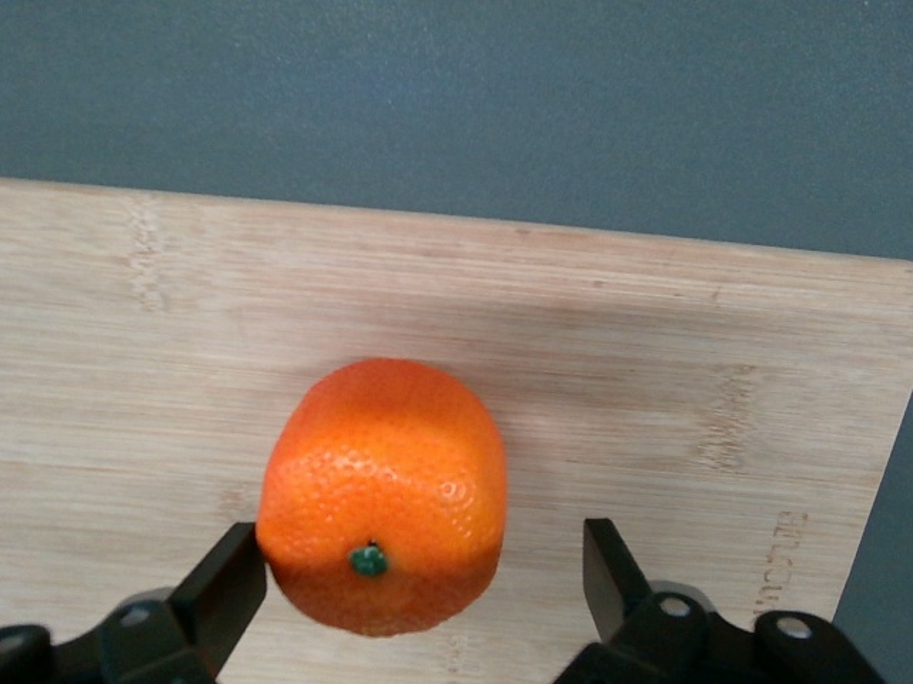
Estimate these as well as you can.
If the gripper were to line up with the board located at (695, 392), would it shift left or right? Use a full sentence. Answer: To grasp the board, the jaws have to slide right.
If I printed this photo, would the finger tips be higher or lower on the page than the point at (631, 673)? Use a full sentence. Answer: The finger tips are higher in the photo.
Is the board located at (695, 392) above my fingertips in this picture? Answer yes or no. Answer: Yes.
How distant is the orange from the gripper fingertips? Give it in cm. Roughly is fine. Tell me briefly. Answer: Measured from the fingertips, the orange is 5 cm away.
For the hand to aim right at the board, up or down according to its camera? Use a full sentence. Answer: For the fingers to point right at the board, the wrist-cam view says move up.
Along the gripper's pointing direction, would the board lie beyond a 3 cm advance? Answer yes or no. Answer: no
